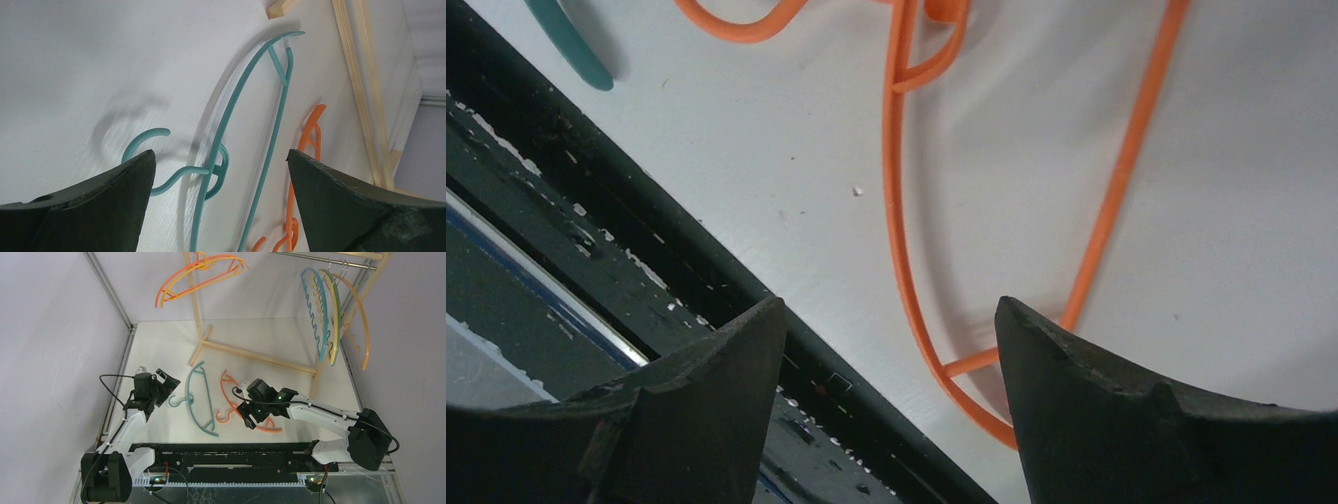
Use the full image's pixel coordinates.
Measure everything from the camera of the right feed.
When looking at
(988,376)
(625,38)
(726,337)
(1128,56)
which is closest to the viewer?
(726,337)

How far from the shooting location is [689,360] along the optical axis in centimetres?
9.1

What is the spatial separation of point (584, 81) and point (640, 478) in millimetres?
193

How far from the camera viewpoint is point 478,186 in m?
0.227

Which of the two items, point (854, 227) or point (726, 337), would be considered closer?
point (726, 337)

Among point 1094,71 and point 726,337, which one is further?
point 1094,71

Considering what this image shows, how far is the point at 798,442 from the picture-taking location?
0.263m

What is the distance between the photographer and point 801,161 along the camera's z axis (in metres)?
0.201

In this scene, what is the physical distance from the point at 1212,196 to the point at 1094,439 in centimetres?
15.0

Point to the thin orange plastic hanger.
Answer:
[898,210]

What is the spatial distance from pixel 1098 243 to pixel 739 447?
0.524ft

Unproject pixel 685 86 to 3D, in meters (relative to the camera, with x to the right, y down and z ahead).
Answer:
(-0.091, -0.072, 0.195)

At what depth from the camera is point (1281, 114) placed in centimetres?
16.7

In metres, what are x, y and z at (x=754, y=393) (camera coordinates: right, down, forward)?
(-0.035, 0.035, 0.114)

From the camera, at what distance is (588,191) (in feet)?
0.735

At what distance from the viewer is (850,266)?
217mm

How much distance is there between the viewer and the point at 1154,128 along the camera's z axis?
175 millimetres

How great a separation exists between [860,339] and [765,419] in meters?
0.109
